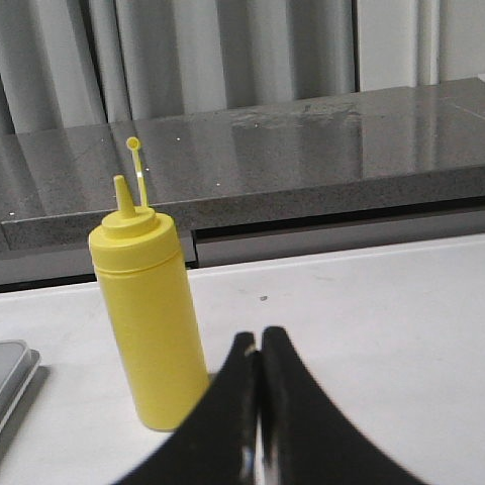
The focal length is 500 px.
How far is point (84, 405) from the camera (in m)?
0.433
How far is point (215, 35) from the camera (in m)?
1.097
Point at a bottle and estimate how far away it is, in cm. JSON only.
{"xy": [134, 247], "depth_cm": 32.8}
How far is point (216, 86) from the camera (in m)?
1.143
